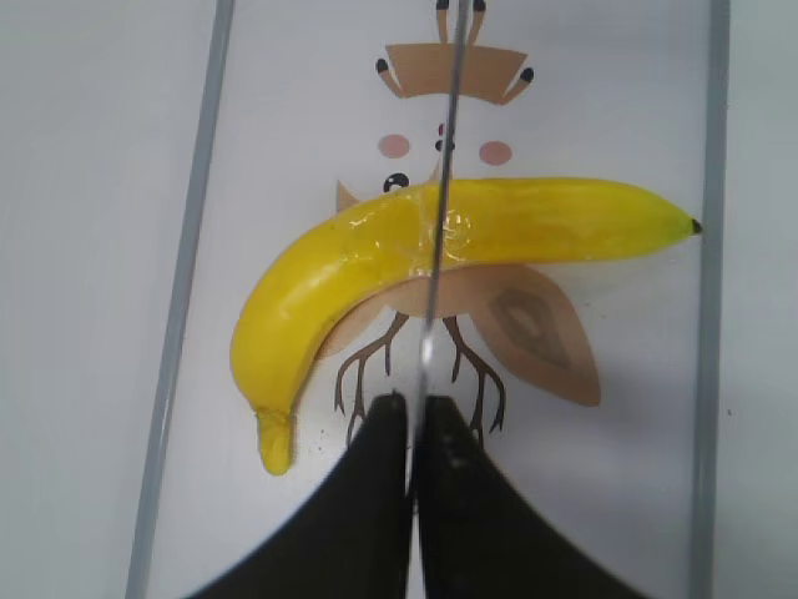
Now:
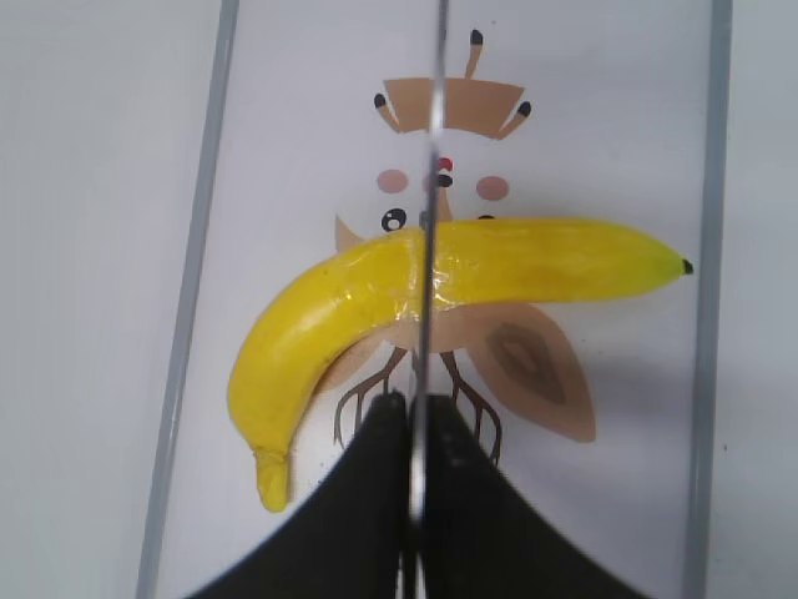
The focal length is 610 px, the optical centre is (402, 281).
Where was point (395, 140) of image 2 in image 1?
[397, 105]
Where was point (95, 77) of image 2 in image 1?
[89, 38]
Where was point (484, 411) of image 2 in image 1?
[487, 375]
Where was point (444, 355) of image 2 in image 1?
[447, 320]
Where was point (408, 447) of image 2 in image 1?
on the gripper
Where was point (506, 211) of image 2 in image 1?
[511, 173]
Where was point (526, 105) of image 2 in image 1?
[529, 71]
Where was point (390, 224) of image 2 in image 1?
[392, 188]
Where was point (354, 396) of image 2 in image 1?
[356, 361]
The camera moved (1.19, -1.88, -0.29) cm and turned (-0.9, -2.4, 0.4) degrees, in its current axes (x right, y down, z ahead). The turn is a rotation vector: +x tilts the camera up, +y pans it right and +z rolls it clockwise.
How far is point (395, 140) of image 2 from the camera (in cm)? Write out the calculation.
Same point in image 1: (397, 105)
Lens distortion: small
Corrected for the turn = (397, 105) rotated by (0.9, 2.4, -0.4) degrees = (421, 94)
Disparity in y = 94 − 140 = -46 px
Pixels from centre = 94 − 281 = -187 px
Depth = (focal length × move down − pixels from centre × move ahead) / disparity = (610 × (-1.88) − (-187) × (-0.29)) / (-46) = (-1146.8 − 54.23) / (-46) = -1201.03 / (-46) = 26.1 cm
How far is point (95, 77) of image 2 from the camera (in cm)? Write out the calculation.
Same point in image 1: (89, 38)
Lens distortion: small
Corrected for the turn = (89, 38) rotated by (0.9, 2.4, -0.4) degrees = (117, 34)
Disparity in y = 34 − 77 = -43 px
Pixels from centre = 34 − 281 = -247 px
Depth = (focal length × move down − pixels from centre × move ahead) / disparity = (610 × (-1.88) − (-247) × (-0.29)) / (-43) = (-1146.8 − 71.63) / (-43) = -1218.43 / (-43) = 28.3 cm
